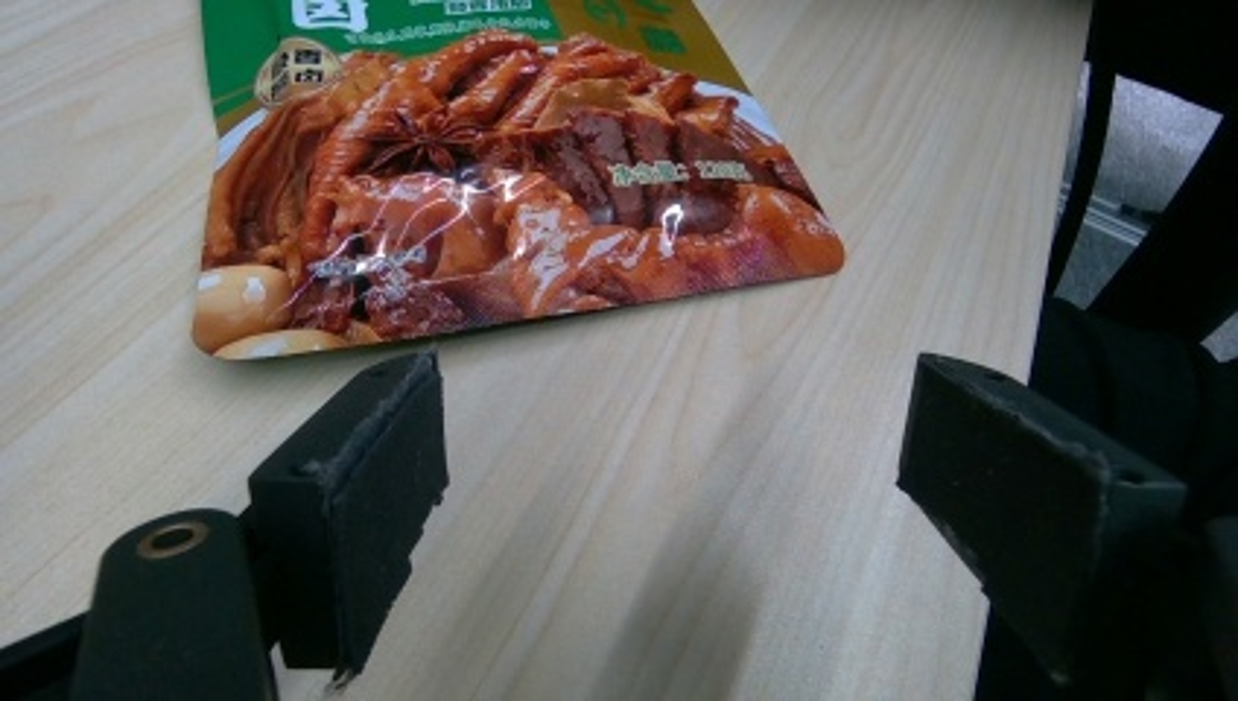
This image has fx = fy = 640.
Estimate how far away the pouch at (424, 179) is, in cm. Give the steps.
True size ≈ 16.0 cm
Endpoints: (214, 179), (804, 179)
Apparent size = 804 − 214 = 590 px
Distance from the camera = focal length × true size ÷ apparent size = 640 × 16.0 ÷ 590 = 17.4 cm
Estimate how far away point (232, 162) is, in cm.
16.1
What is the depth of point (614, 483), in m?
0.137
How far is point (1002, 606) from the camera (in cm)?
7.5
